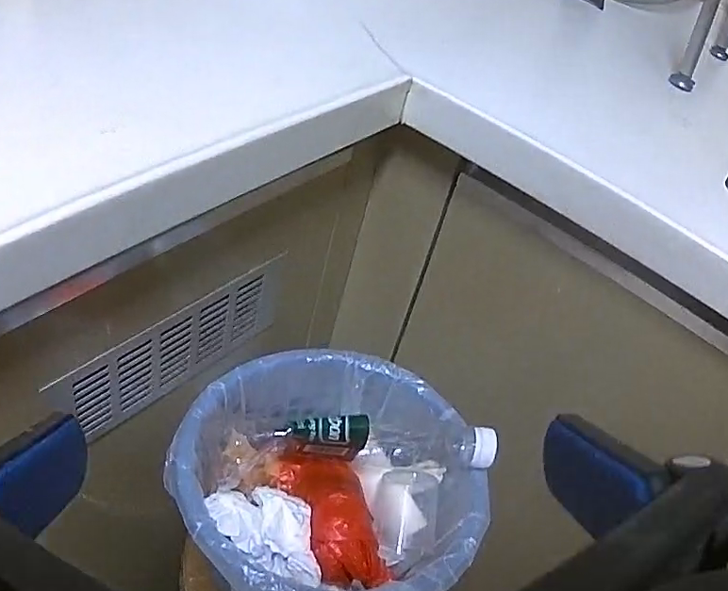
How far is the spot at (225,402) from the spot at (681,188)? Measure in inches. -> ~15.3 in.
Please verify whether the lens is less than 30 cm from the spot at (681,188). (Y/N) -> N.
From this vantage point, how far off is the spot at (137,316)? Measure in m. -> ~0.429 m.
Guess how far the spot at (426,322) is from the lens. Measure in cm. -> ~63.3 cm.
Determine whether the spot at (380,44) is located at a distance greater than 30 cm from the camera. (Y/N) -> Y.
